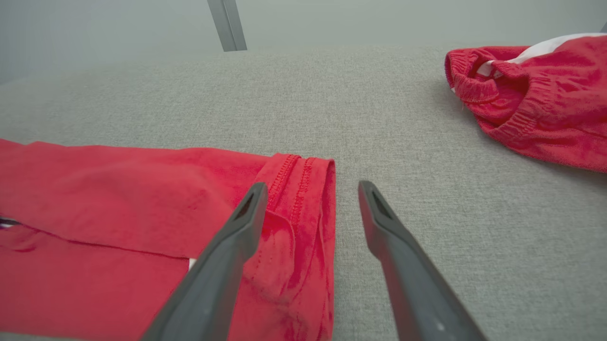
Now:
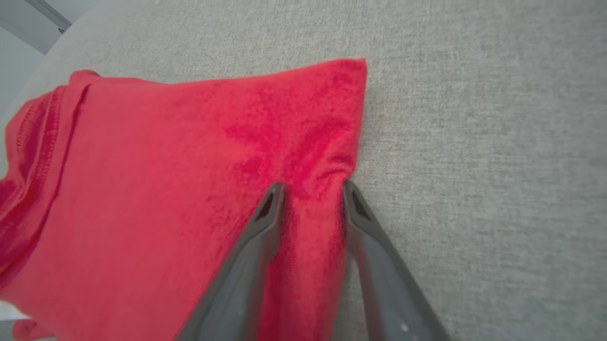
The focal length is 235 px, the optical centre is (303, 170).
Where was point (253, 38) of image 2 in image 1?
[146, 119]
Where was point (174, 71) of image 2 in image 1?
[84, 135]
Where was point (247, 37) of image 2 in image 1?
[142, 118]
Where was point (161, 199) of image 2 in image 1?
[53, 208]
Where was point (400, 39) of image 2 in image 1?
[224, 127]
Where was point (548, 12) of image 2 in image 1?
[293, 118]
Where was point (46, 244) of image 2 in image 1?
out of view
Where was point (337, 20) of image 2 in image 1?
[197, 114]
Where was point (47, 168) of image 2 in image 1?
out of view
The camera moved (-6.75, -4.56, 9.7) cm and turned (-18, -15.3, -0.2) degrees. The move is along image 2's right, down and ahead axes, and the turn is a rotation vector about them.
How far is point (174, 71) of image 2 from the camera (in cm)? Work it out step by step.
Same point in image 1: (84, 135)
Lens distortion: too large to triangulate
Estimated depth ≈ 17.7 cm
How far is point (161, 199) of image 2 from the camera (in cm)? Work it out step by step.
Same point in image 1: (53, 208)
Lens distortion: too large to triangulate
Estimated depth ≈ 11.2 cm
